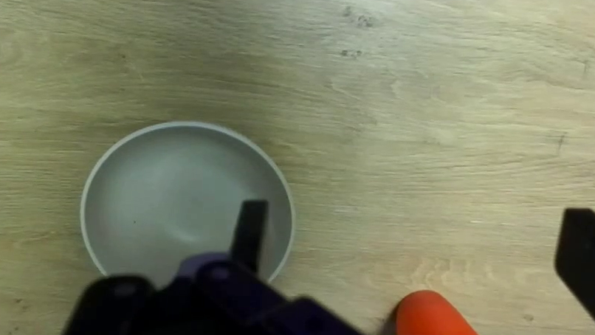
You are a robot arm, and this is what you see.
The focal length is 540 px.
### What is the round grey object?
It is an empty-looking bowl.

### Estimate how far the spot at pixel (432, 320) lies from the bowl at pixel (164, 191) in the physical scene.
24.7 centimeters.

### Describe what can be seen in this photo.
A grey bowl sits on a light surface with wood grain, partly hidden by dark gripper parts at the bottom. A smooth, rounded orange-red object pokes into view at the bottom edge. Another dark part shows at the right edge.

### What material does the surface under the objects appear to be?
Wood

